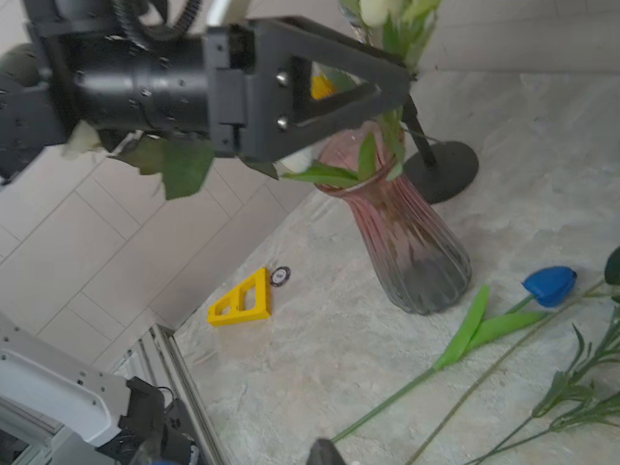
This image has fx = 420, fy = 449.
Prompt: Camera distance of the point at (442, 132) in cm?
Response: About 75.3 cm from the camera.

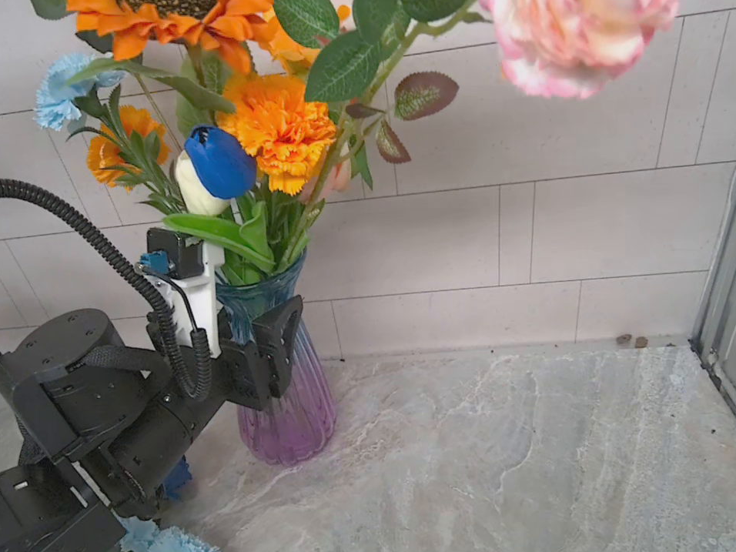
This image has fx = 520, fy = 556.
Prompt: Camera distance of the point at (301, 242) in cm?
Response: About 37.2 cm from the camera.

